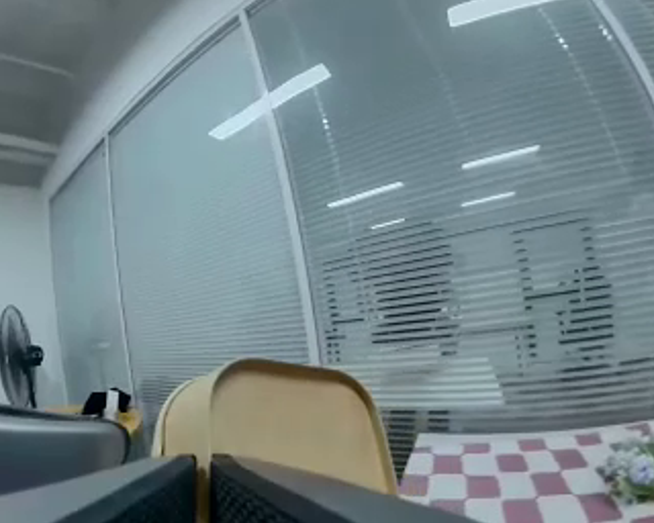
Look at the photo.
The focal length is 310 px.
<question>How far off is the spot at (23,268) from whoever took this picture (centimeters)?</question>
<answer>Depth: 164.9cm.</answer>
<question>For this image, determine the depth of the spot at (58,125). [centimeters]</question>
<answer>Close to 184.4cm.</answer>
<question>What distance is the spot at (346,92) from the camera at (centimeters)?</question>
<answer>The spot at (346,92) sits about 95.3cm away.</answer>
<question>checking depth order, the spot at (454,238) or the spot at (242,123) nearer the camera?</question>
<answer>That would be the spot at (454,238).</answer>
<question>Camera-to-spot at (76,76) range (centimeters)?</question>
<answer>It's 159.6cm away.</answer>
<question>how far apart the spot at (242,123) and the spot at (23,268)
[centimeters]</question>
<answer>The distance is about 218.9cm.</answer>
<question>In this picture, how far from the camera is the spot at (13,50) (centimeters)?</question>
<answer>About 117.5cm from the camera.</answer>
